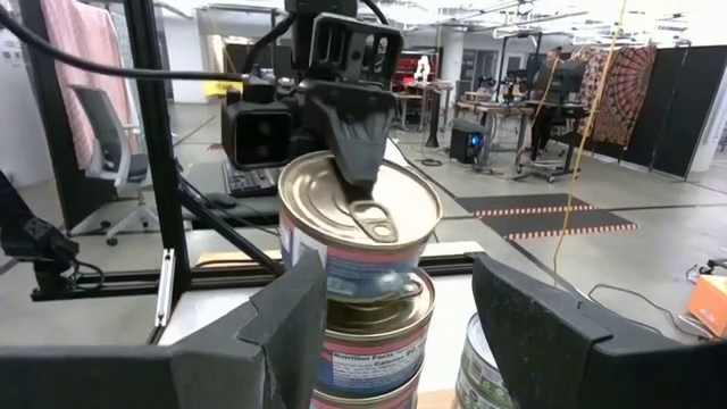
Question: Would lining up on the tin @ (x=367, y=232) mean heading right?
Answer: No

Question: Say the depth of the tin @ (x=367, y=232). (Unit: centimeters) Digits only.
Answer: 16.8

